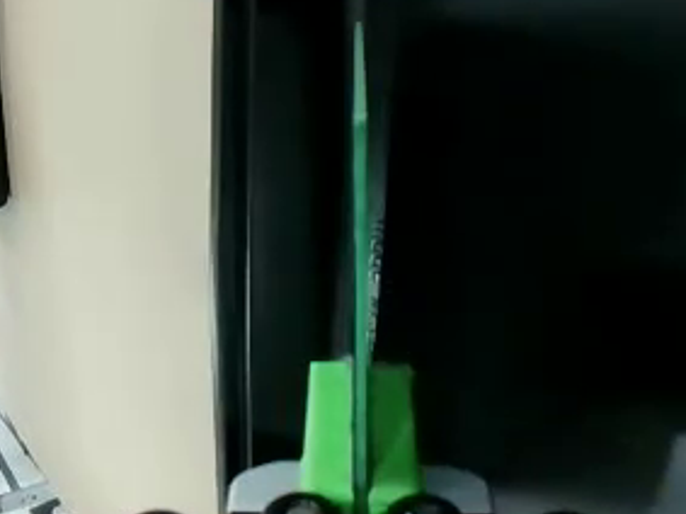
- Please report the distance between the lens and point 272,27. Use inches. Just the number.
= 7.0
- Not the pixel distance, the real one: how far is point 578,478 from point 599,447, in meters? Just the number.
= 0.010
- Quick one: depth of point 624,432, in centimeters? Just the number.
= 15.1
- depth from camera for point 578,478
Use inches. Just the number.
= 6.4
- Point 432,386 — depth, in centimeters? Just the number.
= 19.4
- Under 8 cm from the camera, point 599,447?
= No
